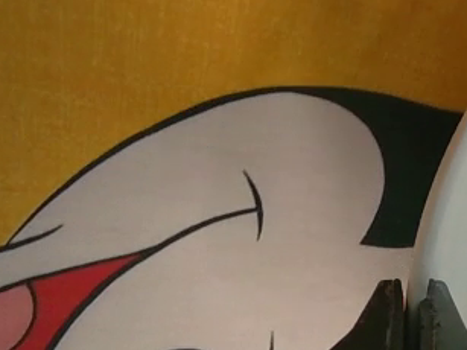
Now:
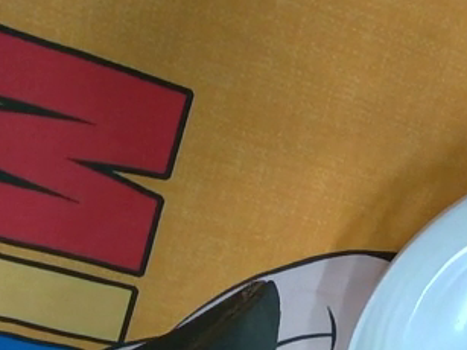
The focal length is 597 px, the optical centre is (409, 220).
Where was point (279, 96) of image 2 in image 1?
out of view
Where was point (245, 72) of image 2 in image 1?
out of view
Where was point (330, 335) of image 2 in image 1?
[254, 211]
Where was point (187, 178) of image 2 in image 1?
out of view
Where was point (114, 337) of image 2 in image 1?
out of view
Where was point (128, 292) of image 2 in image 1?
out of view
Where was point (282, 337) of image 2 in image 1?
[186, 223]
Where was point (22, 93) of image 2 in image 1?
out of view
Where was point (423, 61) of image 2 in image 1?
out of view
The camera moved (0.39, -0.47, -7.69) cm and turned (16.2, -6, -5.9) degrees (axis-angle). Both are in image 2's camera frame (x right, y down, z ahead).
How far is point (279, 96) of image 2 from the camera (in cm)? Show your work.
In image 1: out of view, so can't triangulate
Depth by eye ≈ 21.7 cm
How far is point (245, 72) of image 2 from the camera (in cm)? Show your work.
In image 1: out of view, so can't triangulate
Depth by eye ≈ 21.1 cm
